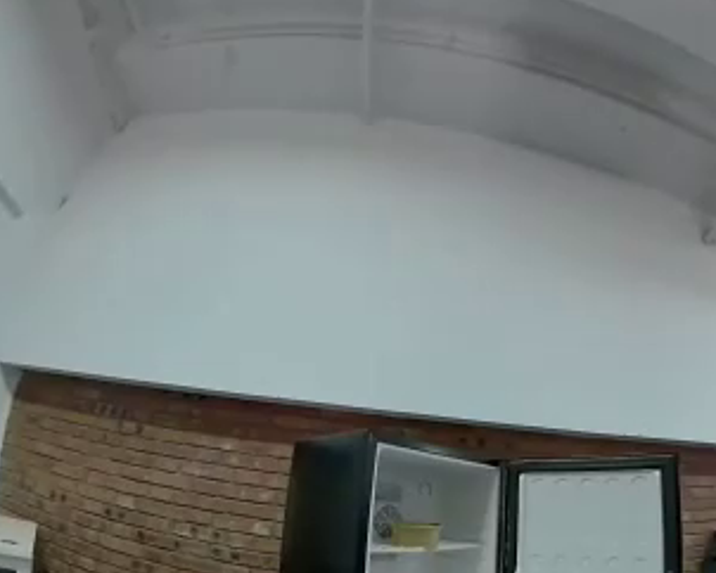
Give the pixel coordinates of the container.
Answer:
[416,533]

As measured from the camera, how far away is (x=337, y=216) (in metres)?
1.767

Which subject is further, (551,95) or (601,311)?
(551,95)

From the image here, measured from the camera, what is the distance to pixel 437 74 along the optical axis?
75.01 inches

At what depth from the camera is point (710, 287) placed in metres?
1.389

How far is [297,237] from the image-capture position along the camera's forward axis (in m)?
1.721

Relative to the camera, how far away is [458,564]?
0.699 m

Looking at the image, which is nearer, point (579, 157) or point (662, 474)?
point (662, 474)

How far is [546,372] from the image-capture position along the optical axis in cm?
124.8

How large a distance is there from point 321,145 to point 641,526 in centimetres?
216.8

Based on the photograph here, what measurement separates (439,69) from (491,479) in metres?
2.001

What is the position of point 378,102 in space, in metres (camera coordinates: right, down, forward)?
(0.061, -1.056, 2.128)

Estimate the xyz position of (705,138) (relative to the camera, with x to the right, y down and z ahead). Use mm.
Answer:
(1852, -1057, 1467)

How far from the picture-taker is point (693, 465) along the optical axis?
980mm

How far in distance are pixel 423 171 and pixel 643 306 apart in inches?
51.80

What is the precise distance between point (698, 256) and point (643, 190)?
0.552 m

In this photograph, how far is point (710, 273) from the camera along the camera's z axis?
4.725 ft

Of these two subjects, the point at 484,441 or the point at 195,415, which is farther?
the point at 195,415
